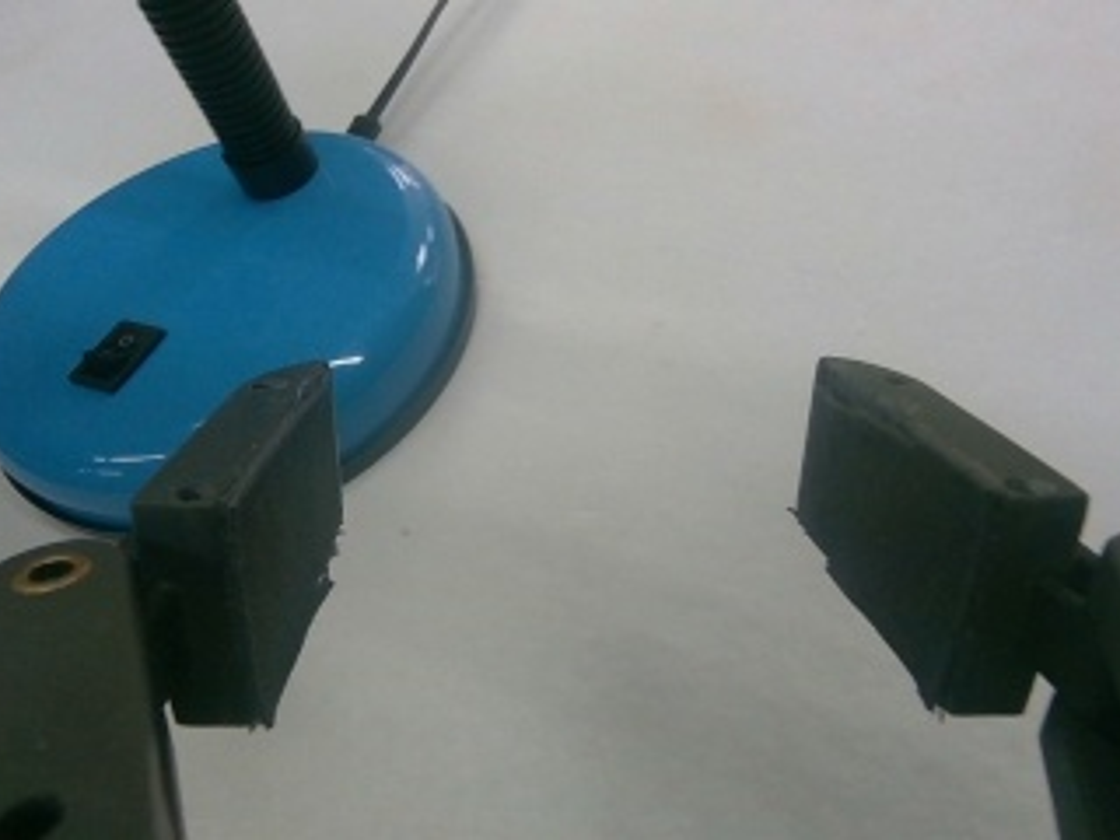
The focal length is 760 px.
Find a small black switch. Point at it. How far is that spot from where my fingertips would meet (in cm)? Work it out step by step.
Where the fingertips would meet: pixel (576, 463), depth: about 11.2 cm
Small black switch: pixel (113, 358), depth: about 18.7 cm
Ahead = object depth - fingertip depth = 18.7 - 11.2 = 7.5 cm
Right of the fingertips: about -10.8 cm
Down from the fingertips: about -2.1 cm
Total distance = sqrt(ahead^2 + right^2 + down^2) = sqrt(7.5^2 + (-10.8)^2 + (-2.1)^2) = 13.3 cm
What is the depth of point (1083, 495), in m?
0.069
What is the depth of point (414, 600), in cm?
16.4
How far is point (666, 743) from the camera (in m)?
0.138
